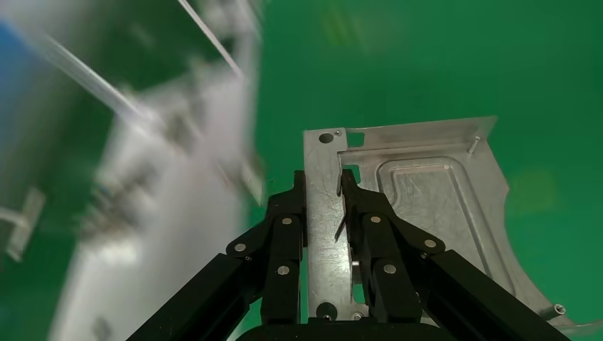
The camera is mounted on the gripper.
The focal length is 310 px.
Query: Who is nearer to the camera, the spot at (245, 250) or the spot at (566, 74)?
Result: spot at (245, 250)
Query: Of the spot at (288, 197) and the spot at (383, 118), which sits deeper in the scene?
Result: spot at (383, 118)
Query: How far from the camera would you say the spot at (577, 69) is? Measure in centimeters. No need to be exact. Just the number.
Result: 32
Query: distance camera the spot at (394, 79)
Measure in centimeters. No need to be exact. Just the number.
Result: 40
